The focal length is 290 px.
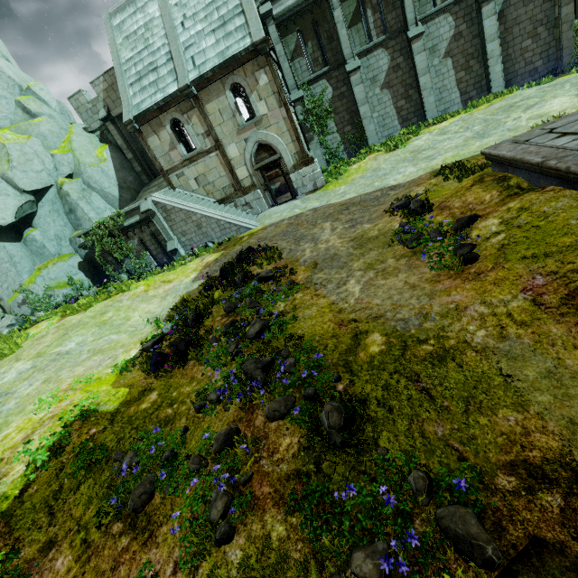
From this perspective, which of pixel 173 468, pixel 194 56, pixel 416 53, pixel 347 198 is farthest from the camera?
pixel 416 53

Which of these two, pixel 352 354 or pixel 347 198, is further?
pixel 347 198

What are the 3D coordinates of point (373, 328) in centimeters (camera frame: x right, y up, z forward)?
(159, -74, 544)

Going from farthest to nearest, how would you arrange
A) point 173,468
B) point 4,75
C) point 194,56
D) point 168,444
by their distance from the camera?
point 4,75, point 194,56, point 168,444, point 173,468

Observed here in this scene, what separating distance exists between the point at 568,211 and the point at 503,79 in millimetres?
18095

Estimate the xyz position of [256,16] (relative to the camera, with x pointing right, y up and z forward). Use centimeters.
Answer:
(-154, 1312, 1392)

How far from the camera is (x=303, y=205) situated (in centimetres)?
1579

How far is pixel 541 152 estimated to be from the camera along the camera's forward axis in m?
6.05

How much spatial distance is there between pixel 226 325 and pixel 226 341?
0.50 meters

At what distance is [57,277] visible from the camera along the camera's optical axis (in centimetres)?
1841

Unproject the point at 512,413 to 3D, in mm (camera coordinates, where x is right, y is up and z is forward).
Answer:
(2561, -1423, 3311)

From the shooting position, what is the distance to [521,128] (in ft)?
36.8

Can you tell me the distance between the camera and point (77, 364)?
914 centimetres

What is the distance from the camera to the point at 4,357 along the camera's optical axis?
10891 mm

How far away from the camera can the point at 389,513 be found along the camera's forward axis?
2918mm

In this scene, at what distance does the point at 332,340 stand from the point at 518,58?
22.2 m

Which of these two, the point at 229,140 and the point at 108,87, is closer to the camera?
the point at 229,140

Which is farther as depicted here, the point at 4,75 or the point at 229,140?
the point at 4,75

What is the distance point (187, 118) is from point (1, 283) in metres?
14.9

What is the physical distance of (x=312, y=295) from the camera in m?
7.37

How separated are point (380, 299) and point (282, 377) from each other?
103 inches

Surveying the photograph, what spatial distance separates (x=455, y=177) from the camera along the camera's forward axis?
955 cm

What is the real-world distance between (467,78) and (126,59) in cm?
2010
